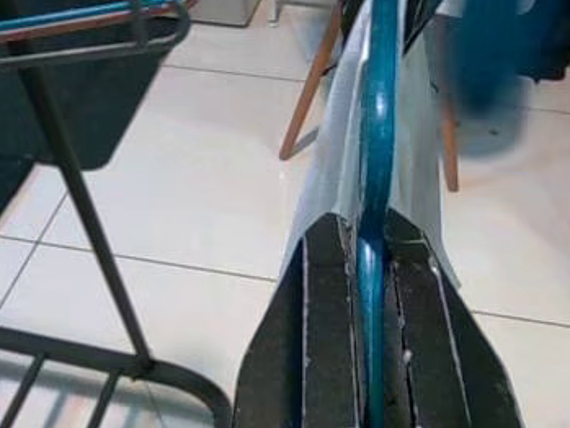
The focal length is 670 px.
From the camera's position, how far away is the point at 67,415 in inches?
38.43

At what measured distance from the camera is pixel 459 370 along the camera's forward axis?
7.2 centimetres

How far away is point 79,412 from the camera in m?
0.980

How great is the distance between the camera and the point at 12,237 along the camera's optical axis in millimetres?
1214

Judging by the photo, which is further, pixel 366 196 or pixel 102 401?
pixel 102 401

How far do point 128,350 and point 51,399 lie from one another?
12.3 cm

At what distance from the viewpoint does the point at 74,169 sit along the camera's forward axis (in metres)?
0.624

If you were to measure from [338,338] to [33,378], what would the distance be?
92.7cm

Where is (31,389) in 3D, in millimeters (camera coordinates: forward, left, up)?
(1007, 367, -252)

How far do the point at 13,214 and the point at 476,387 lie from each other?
4.242ft

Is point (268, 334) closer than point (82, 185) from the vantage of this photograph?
Yes

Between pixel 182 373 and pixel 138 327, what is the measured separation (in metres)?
0.110

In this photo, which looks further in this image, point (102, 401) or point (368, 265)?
point (102, 401)

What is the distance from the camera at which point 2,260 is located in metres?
1.176

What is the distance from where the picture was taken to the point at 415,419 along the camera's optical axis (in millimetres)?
68

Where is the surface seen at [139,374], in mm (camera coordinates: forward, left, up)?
(921, 194, -213)

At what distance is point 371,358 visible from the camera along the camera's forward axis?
0.076 metres
